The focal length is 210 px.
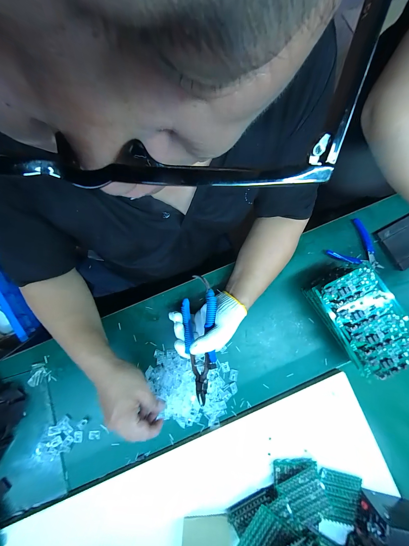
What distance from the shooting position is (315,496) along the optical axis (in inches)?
15.49

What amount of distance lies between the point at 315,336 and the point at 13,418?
647 millimetres

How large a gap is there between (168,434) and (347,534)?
1.310 ft

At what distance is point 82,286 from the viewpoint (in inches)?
16.41

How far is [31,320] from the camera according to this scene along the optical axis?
550 millimetres

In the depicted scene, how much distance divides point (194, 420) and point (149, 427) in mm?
131

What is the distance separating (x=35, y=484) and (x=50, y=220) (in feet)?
1.728

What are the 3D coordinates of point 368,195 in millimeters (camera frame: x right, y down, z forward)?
(385, -182, 486)

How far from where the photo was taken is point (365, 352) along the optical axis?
36.8 centimetres

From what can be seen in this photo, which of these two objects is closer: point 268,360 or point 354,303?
point 354,303

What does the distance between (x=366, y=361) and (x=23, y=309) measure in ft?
2.607

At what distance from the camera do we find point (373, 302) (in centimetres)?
37.7

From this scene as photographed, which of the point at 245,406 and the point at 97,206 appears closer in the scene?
the point at 97,206

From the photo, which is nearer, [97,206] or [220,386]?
[97,206]

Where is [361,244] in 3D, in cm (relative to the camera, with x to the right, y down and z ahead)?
(35.7, -6.4, 47.1)

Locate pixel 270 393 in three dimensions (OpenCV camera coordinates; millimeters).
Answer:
(141, 256, 441)

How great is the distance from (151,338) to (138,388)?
11.6cm

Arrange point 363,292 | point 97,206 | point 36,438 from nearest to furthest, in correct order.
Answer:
point 97,206 < point 363,292 < point 36,438

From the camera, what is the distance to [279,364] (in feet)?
1.469

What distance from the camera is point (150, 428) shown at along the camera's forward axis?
1.100 ft

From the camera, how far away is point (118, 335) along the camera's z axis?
452 mm

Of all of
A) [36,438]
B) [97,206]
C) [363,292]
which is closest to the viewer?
[97,206]

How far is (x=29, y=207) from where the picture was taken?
0.788ft
